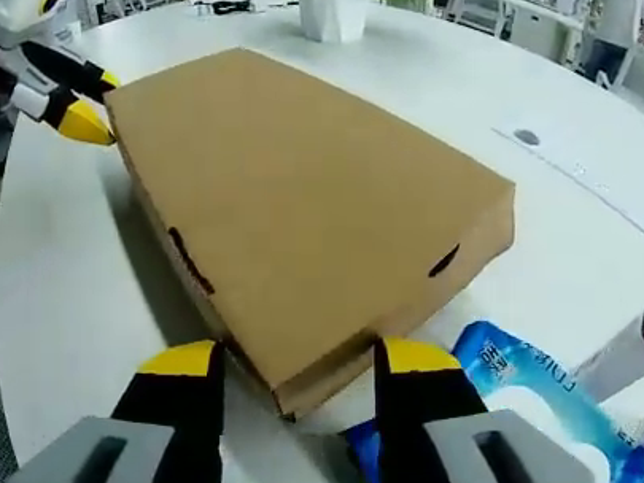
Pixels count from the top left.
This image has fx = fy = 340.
What's the z-distance of the point at (259, 118) from the camera (millimeters)? Number only.

189

The point at (512, 378) — depth (millimeters)? Number only.

145

Let me know the depth of the blue wipes pack at (533, 401). (Unit: millimeters) Number only.

135

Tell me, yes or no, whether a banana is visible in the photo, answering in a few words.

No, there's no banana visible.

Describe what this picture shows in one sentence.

A robot's yellow-tipped black grippers are around a flat brown cardboard box on a white table, with a blue and white plastic packet beside it.

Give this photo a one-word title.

Cardboard

